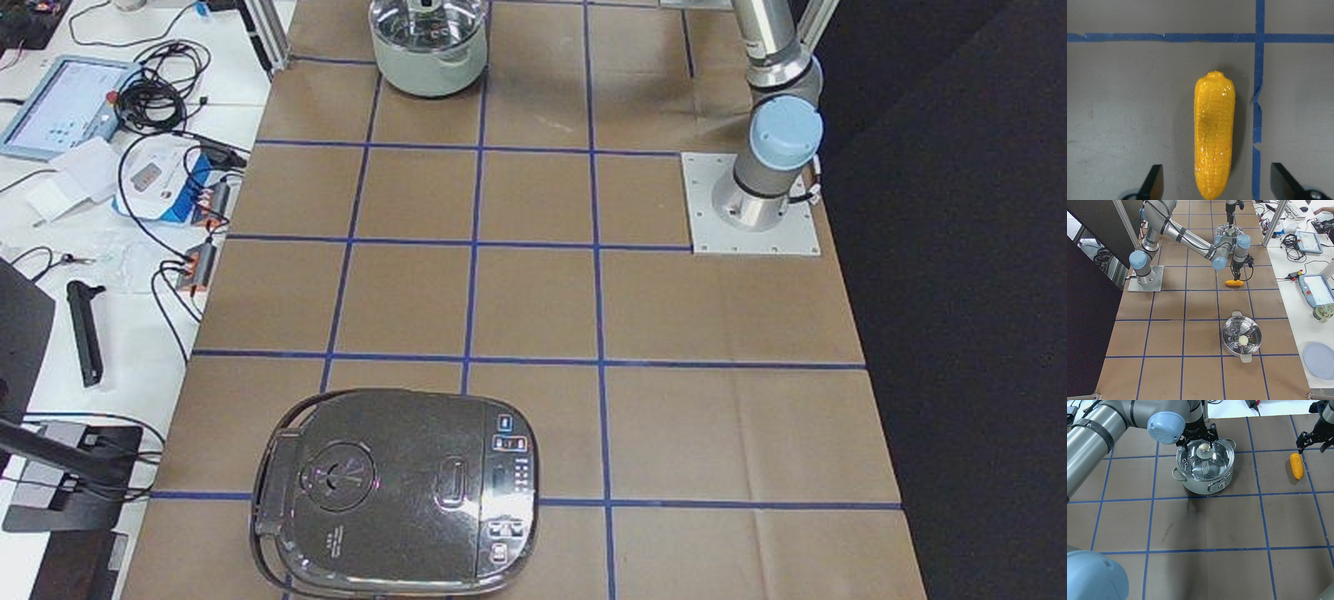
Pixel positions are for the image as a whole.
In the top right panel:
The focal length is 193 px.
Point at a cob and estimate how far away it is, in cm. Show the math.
Location: (1214, 141)
Edges: (1194, 135), (1232, 135)
Size in the image = 1232 - 1194 = 38 px
True size ≈ 3.7 cm
Depth = focal length * true size / size in the image = 193 * 3.7 / 38 = 18.8 cm
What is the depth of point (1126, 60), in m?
0.212
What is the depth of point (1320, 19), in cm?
20.7
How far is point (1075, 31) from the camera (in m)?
0.209
